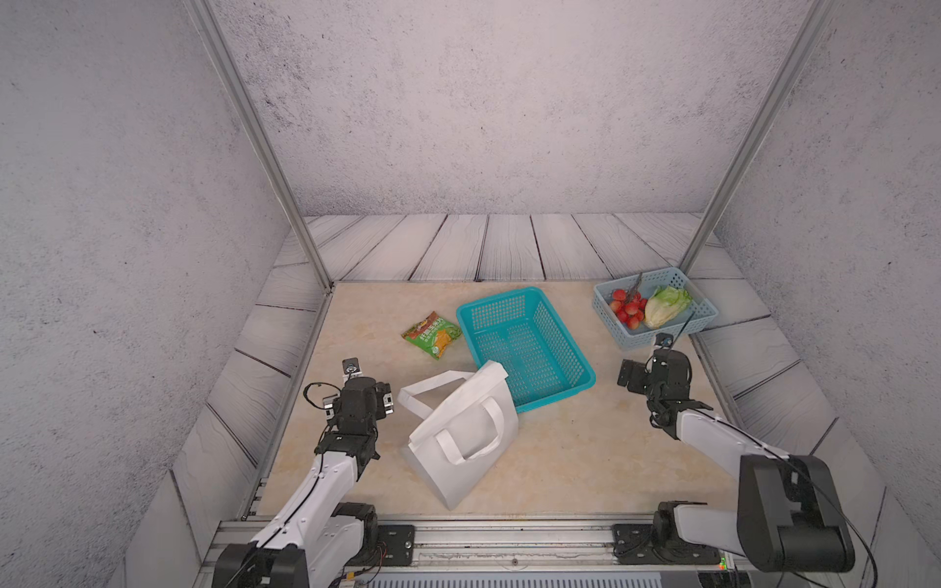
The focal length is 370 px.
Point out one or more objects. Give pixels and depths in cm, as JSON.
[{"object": "white insulated delivery bag", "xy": [477, 418], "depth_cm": 71.3}, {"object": "red cherry tomatoes bunch", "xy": [630, 308], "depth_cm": 109.4}, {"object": "green lettuce head", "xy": [667, 303], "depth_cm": 108.7}, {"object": "green corn chips packet", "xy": [434, 335], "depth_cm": 104.7}, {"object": "teal plastic basket", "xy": [518, 332], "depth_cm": 111.0}]
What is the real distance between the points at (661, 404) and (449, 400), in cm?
39.5
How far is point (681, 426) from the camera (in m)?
0.626
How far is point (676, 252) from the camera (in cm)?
118.9
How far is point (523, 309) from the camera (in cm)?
111.0
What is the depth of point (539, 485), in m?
0.830
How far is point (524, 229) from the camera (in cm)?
111.3
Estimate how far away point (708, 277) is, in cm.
112.4
